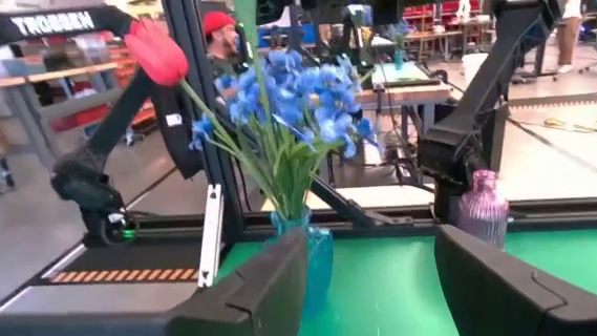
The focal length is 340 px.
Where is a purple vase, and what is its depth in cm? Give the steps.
Position in the image: (482, 210)
Edge pixels: (459, 203), (508, 210)
Span in the image = sqrt((508 - 459)^2 + (210 - 203)^2) = 49 px
True span: about 5.9 cm
Depth = focal length * true span / span in the image = 340 * 5.9 / 49 = 40.9 cm
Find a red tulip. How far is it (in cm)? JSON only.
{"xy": [155, 51], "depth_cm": 26.0}
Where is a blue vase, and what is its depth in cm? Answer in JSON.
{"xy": [319, 260], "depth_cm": 38.3}
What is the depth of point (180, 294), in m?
0.465
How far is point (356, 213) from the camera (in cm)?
53.2
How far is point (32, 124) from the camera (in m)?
3.020
